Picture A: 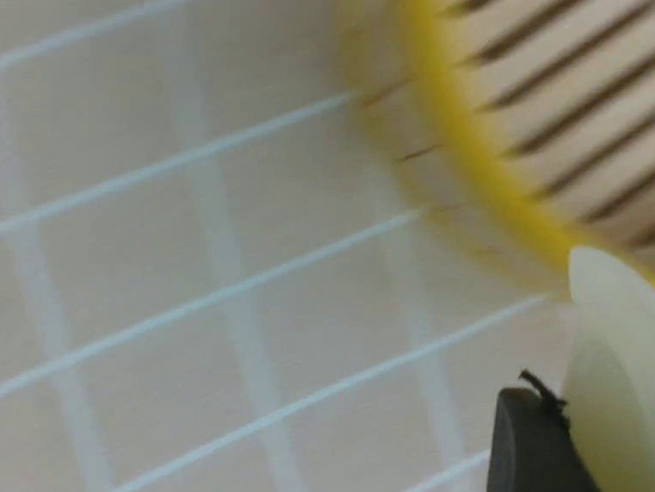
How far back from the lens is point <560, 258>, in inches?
7 inches
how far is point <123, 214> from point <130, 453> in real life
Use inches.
3 inches
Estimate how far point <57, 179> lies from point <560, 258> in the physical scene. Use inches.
5 inches
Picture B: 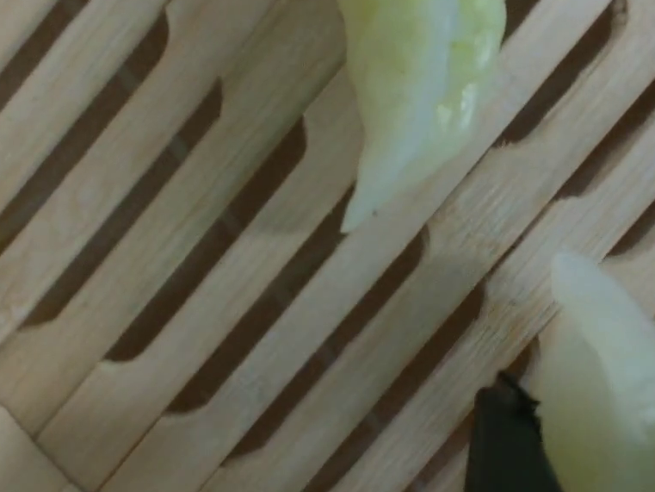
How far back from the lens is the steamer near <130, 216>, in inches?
5 inches
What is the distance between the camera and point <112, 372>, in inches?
5 inches
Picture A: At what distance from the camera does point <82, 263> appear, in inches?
8 inches
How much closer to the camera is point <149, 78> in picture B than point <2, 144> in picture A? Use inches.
3 inches
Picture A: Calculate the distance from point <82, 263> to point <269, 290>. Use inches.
2 inches
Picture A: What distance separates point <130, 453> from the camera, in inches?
9 inches
